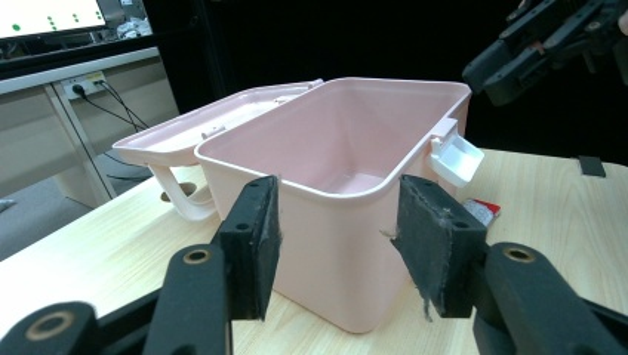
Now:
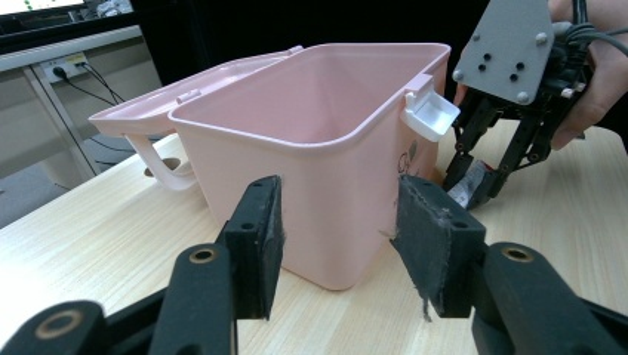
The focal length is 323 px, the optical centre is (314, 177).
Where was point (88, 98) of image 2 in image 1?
[103, 114]
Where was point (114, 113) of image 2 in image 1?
[137, 140]
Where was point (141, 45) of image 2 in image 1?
[158, 64]
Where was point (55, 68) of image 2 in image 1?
[74, 86]
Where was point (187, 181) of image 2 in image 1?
[204, 210]
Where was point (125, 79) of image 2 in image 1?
[140, 96]
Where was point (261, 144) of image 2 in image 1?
[290, 190]
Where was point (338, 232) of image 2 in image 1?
[363, 277]
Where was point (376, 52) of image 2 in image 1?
[396, 88]
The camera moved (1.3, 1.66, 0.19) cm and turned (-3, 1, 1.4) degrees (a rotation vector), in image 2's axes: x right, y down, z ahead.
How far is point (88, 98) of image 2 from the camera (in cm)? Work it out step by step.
Match in image 1: (103, 114)
Lens distortion: small
Without the rotation = (103, 114) rotated by (3, -1, -1.4) degrees = (91, 101)
Shift in x = 91 - 88 = 3 px, too small to triangulate
Depth ≈ 137.1 cm
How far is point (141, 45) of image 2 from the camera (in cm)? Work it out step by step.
Match in image 1: (158, 64)
Lens distortion: small
Without the rotation = (158, 64) rotated by (3, -1, -1.4) degrees = (145, 48)
Shift in x = 145 - 141 = 4 px, too small to triangulate
Depth ≈ 150.5 cm
